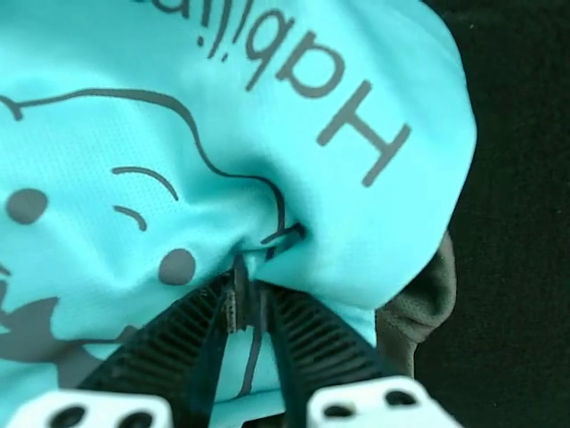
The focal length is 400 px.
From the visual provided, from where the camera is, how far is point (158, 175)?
0.123 metres

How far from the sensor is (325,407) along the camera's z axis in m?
0.073

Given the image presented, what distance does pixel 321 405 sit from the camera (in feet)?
0.238

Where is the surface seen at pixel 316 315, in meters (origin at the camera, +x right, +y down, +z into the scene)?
(0.011, 0.027, 0.103)

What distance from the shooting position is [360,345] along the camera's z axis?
0.301 ft

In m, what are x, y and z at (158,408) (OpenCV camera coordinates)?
(-0.020, 0.035, 0.071)

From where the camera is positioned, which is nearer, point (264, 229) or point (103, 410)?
point (103, 410)

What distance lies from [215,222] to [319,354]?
0.054 metres

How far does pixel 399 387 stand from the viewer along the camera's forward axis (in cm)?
7.7

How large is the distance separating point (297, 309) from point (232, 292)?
0.082 ft

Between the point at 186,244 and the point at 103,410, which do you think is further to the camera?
the point at 186,244

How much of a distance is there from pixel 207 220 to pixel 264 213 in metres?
0.018

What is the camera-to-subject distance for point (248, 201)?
0.125m

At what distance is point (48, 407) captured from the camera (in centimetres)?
7.0

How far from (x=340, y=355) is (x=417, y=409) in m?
0.020

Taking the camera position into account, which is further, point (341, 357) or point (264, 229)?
point (264, 229)

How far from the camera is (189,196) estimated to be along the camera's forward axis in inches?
4.95
